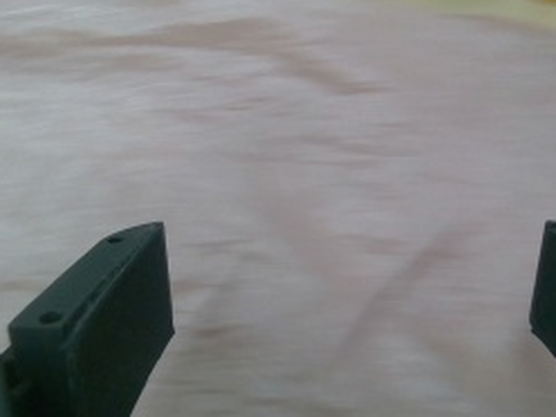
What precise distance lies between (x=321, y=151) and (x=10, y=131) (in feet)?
0.33

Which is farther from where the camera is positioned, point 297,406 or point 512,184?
point 512,184

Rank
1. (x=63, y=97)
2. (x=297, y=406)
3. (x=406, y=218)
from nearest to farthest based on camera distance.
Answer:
(x=297, y=406) < (x=406, y=218) < (x=63, y=97)

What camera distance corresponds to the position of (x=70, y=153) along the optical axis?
0.16 metres

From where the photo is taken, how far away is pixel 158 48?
7.01 inches

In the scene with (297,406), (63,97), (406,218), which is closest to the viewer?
(297,406)

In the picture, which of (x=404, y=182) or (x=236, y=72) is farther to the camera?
(x=236, y=72)

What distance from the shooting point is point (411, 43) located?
0.575ft

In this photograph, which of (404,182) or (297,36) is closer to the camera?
(404,182)

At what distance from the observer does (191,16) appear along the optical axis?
186 mm

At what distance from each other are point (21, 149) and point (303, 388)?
0.12m

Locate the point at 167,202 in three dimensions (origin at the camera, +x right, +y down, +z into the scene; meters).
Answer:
(-0.033, -0.002, 0.146)

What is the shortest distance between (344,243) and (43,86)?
11.7 centimetres

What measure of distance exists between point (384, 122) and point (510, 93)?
46mm

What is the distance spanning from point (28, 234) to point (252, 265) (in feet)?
0.21

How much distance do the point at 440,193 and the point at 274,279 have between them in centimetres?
5.6

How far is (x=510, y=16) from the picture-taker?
0.593ft

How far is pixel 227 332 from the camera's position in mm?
125

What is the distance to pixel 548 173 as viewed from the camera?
0.14 meters

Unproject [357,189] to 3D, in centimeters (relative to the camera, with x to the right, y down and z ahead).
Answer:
(2.4, -0.6, 14.5)

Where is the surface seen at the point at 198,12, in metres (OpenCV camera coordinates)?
(-0.030, -0.075, 0.187)

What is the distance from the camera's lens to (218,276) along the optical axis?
0.13 meters

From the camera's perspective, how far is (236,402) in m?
0.12
